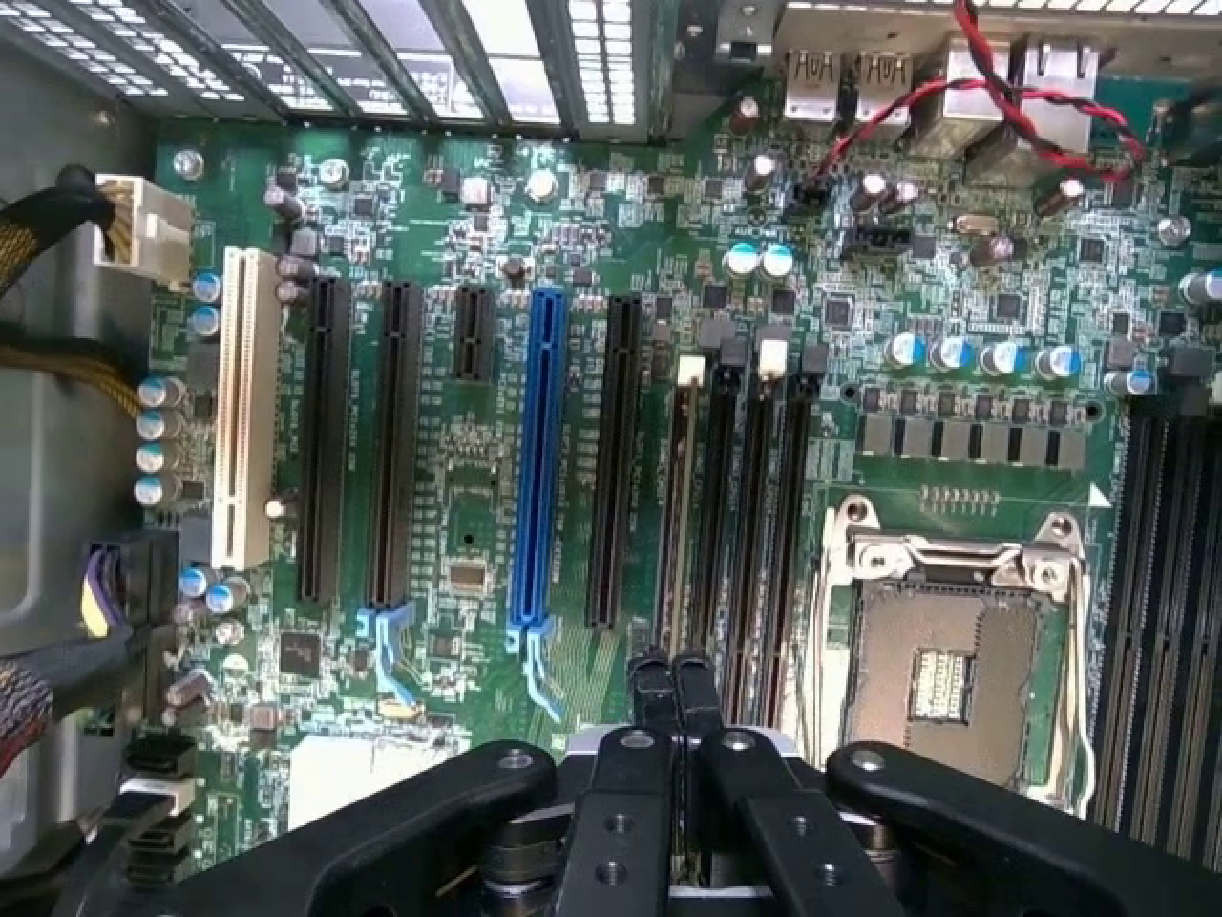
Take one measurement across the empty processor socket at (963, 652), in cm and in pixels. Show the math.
Real span ~ 7.0 cm
Edge pixels: (820, 642), (1083, 662)
Span in pixels = sqrt((1083 - 820)**2 + (662 - 642)**2) = 264 px
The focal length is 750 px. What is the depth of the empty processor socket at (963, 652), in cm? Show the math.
Depth = focal length * real span / span in pixels = 750 * 7.0 / 264 = 19.9 cm
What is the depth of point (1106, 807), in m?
0.206
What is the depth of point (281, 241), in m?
0.208
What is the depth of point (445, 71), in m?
0.173
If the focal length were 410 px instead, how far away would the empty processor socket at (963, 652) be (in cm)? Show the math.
Depth = focal length * real span / span in pixels = 410 * 7.0 / 264 = 10.9 cm
